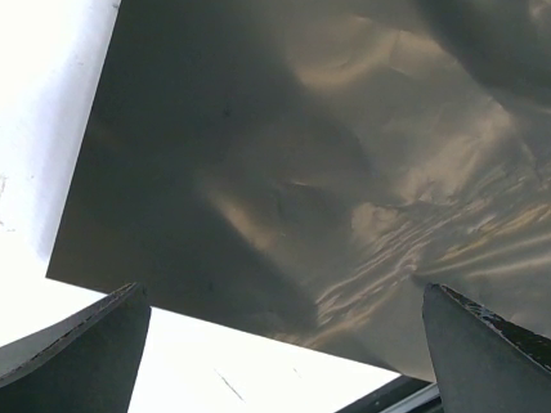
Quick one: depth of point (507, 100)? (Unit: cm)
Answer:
25.7 centimeters
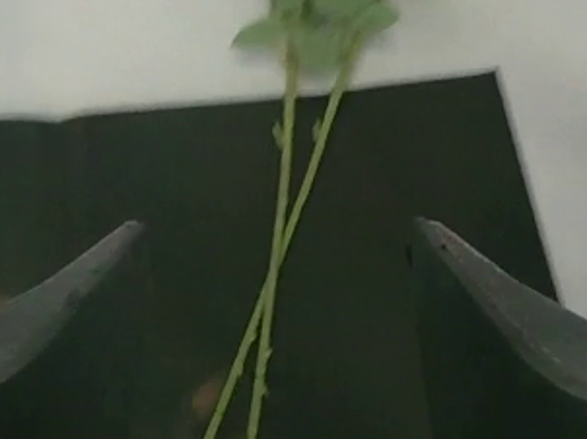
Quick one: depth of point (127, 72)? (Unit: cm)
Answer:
46.5 centimeters
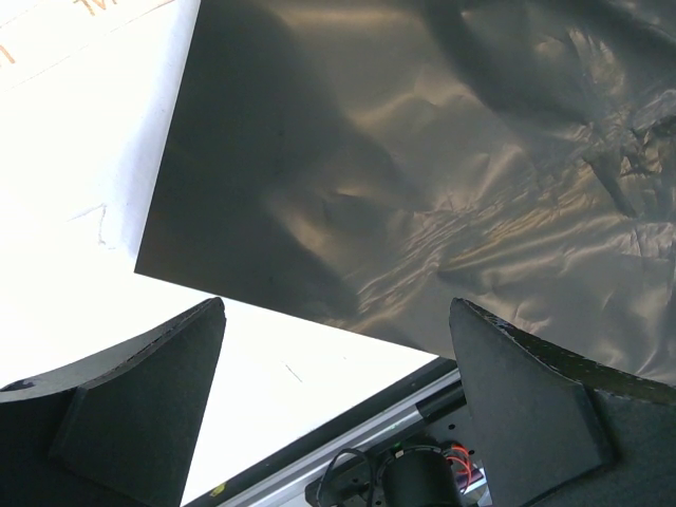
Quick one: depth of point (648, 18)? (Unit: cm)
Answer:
23.5 centimeters
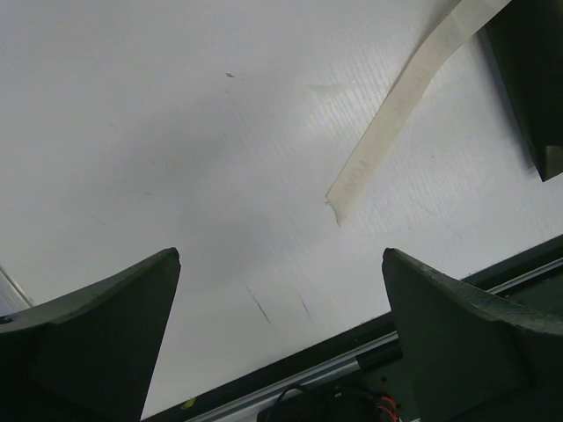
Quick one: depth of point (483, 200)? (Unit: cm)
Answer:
31.4 centimeters
